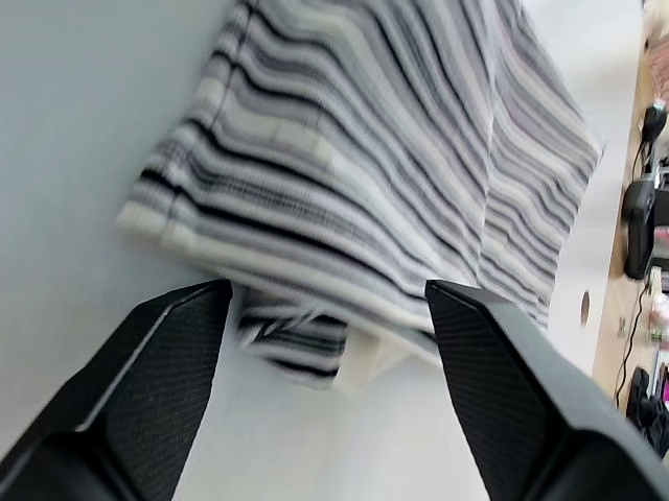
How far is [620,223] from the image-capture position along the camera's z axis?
566 mm

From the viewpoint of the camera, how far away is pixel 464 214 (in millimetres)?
144

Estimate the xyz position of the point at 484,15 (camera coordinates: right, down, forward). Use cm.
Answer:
(5.7, -9.6, 11.8)

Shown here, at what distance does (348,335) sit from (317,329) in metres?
0.012

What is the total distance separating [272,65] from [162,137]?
37 mm

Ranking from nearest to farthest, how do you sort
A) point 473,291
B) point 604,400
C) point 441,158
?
point 604,400, point 473,291, point 441,158

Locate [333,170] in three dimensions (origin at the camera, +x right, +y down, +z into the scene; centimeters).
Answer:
(0.0, -2.8, 9.0)

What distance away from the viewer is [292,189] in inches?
3.44

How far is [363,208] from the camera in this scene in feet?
0.315

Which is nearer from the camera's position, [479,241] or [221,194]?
[221,194]

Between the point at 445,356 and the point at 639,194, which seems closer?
the point at 445,356

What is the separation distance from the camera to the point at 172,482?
0.068m

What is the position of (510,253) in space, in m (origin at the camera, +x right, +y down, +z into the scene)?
(0.116, -0.011, 0.207)

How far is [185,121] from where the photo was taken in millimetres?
89

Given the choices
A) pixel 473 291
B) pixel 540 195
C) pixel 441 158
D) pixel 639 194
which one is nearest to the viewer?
pixel 473 291

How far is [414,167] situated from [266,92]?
61mm

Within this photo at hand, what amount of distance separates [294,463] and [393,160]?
0.409 feet

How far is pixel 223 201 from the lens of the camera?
0.086 metres

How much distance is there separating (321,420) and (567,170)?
0.748 feet

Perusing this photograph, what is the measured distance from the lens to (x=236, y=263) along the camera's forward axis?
8.9 cm

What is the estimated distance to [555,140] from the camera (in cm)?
20.8

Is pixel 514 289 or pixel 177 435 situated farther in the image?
pixel 514 289

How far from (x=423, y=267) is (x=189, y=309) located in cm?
8.7
